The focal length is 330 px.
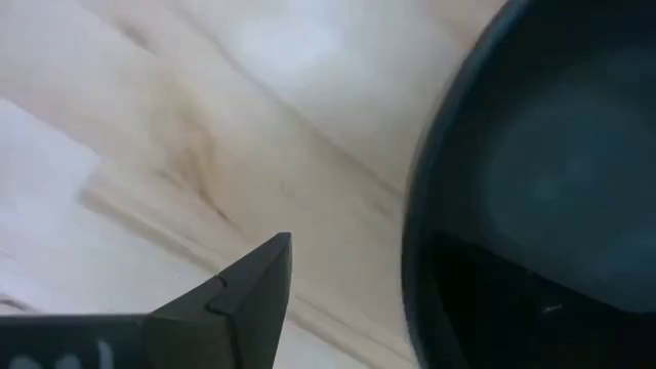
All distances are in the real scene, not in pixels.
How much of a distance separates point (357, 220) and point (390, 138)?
35mm

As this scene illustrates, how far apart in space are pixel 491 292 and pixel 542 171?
3.42 inches

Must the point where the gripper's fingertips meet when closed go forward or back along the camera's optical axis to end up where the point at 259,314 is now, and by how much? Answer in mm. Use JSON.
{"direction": "back", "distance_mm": 36}

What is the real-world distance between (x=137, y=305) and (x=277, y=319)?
84 millimetres

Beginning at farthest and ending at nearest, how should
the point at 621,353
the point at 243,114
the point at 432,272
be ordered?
the point at 243,114 → the point at 432,272 → the point at 621,353

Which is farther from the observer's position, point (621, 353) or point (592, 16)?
point (592, 16)

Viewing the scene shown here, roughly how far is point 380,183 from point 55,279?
0.14m

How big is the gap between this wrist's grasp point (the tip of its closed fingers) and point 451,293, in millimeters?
31

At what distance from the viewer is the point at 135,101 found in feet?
0.40

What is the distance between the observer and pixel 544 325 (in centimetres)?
5.8

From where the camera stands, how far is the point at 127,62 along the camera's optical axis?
0.12 metres

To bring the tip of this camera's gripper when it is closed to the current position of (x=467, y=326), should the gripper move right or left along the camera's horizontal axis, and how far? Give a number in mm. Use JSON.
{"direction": "right", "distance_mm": 24}

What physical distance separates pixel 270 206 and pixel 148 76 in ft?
0.21

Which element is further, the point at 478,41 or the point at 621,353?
the point at 478,41

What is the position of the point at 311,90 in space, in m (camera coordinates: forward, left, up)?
(0.126, 0.007, 0.036)

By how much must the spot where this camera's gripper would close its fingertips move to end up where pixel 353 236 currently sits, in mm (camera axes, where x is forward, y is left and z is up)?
(29, 1, -2)

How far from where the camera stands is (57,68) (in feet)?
0.39

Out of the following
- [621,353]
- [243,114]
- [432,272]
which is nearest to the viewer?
[621,353]

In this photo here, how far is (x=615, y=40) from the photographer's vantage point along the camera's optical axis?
12.7 centimetres

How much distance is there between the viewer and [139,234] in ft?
0.43

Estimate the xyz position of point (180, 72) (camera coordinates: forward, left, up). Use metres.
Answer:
(0.121, 0.055, 0.042)

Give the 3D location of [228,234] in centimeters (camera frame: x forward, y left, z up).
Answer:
(13.4, 4.1, -1.9)

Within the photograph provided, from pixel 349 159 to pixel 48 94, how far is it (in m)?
0.11

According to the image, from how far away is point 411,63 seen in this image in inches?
4.96

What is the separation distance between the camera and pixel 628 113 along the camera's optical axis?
13.2cm

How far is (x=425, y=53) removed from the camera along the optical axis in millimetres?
126
